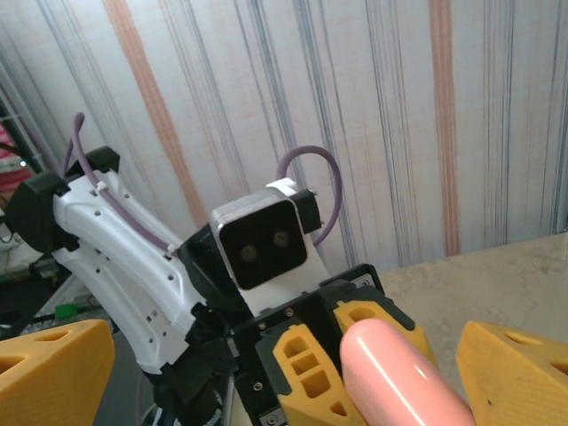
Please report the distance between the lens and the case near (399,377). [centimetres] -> Roughly 10.2 centimetres.
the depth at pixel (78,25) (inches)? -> Roughly 23.3 inches.
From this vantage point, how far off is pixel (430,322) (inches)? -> Somewhere near 23.1 inches.
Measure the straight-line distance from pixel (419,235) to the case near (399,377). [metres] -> I get 0.724 metres.
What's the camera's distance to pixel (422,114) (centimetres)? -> 66.2 centimetres.
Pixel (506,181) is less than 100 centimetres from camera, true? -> Yes.
